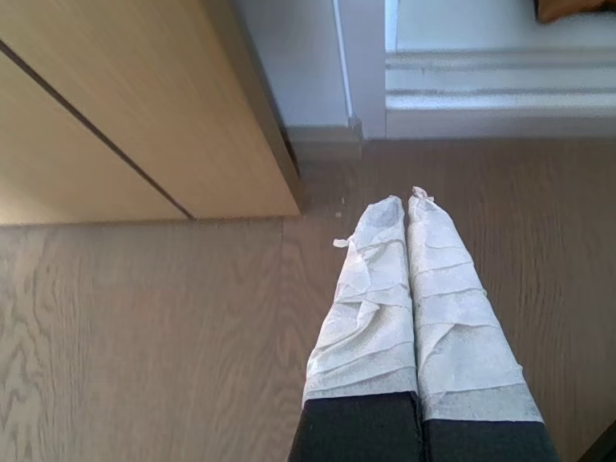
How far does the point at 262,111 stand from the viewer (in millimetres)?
512

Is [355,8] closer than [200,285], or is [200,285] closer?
[355,8]

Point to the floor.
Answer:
(76, 347)

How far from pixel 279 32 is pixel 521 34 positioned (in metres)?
0.380

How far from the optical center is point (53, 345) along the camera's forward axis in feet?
2.425

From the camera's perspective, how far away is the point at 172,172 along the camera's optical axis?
1.964 ft

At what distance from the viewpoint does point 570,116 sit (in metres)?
0.695

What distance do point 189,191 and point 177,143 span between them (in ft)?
0.423

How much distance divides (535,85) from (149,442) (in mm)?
696

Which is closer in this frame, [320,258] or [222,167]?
[222,167]

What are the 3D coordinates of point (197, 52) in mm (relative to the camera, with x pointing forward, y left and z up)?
(392, 80, 130)

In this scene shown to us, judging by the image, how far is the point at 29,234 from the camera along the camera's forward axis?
78.7 centimetres

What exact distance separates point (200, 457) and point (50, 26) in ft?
1.716

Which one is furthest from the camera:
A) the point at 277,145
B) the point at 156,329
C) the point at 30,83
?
the point at 156,329

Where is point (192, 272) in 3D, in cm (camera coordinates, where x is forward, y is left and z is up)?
(74.2, 16.0, -5.8)

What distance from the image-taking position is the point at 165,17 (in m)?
0.357

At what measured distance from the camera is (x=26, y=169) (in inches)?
23.37

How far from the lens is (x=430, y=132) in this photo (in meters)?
0.751

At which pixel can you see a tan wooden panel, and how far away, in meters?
(37, 83), 0.433 meters
